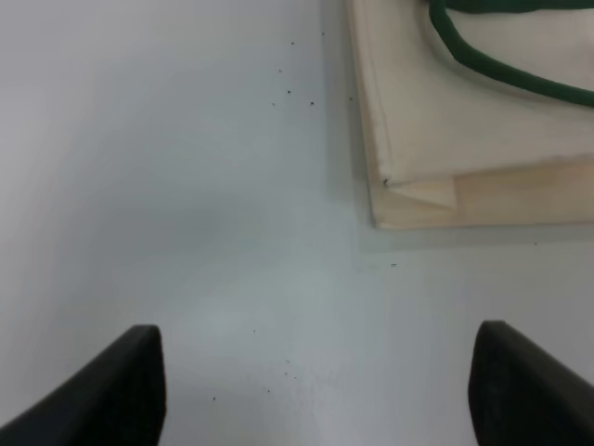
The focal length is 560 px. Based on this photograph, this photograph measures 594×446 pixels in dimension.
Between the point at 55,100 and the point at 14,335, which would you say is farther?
the point at 55,100

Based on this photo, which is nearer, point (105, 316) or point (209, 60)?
point (105, 316)

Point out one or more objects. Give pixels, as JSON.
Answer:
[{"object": "white linen bag", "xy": [445, 139]}]

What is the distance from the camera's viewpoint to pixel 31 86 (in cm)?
50.8

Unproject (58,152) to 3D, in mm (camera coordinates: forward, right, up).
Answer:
(467, -195, 55)

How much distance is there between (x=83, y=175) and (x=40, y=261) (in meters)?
0.08

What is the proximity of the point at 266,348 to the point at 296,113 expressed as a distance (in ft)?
0.66

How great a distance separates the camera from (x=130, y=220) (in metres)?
0.43

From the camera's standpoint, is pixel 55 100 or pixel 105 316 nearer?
pixel 105 316

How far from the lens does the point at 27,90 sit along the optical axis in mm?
505

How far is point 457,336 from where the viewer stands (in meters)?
0.38

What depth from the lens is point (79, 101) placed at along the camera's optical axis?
19.56 inches

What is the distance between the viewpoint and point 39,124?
48.4 centimetres

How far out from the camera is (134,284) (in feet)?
1.32

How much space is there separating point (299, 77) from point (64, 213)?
0.23m

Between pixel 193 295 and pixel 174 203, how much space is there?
0.08 metres

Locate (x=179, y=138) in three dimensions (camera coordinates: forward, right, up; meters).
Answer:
(0.474, -0.097, 0.068)

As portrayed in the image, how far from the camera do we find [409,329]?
37.9 centimetres
